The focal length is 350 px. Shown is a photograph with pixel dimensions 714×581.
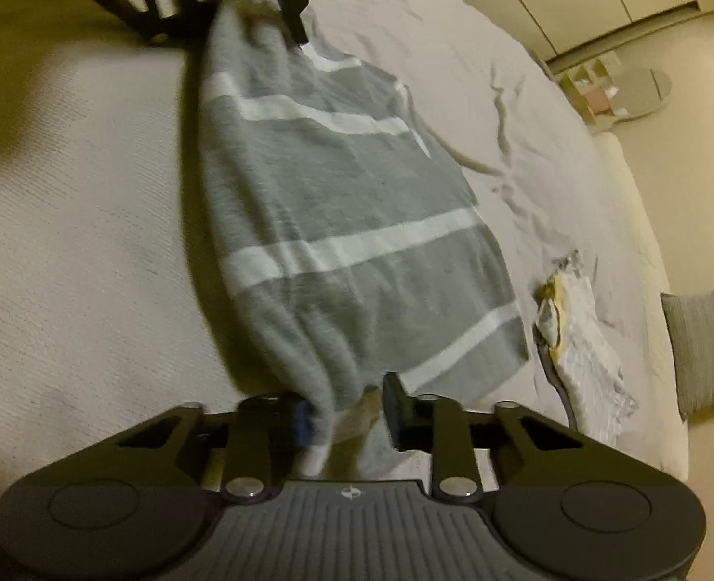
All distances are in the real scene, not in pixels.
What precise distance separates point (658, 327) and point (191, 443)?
51.49 inches

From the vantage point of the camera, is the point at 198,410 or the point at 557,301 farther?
the point at 557,301

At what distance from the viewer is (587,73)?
5.037ft

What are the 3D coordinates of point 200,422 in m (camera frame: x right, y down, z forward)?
(-0.039, 0.033, 0.080)

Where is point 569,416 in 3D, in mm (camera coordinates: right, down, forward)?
(251, 145, 353)

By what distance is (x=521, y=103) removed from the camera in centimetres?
56.4

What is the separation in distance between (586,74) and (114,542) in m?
2.454

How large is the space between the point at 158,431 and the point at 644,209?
1.650m

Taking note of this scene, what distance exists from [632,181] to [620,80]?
78.8cm

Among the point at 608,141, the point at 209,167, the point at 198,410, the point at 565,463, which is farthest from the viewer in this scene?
the point at 608,141

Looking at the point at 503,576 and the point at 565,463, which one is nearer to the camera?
the point at 503,576

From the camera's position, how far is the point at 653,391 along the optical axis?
2.473 feet

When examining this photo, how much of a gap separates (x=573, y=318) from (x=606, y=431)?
0.595 feet

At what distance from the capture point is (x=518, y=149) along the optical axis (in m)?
0.486

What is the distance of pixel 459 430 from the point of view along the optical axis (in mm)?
79

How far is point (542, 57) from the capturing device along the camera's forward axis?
166.5 centimetres

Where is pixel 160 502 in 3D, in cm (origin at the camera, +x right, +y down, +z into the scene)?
(-3.3, 3.6, 4.7)

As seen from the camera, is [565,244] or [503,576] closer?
[503,576]

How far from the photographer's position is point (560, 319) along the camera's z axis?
1.216ft

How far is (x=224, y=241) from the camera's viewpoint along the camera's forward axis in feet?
0.410

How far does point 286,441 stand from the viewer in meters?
0.084

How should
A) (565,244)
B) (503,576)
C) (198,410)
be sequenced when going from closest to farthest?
(503,576)
(198,410)
(565,244)
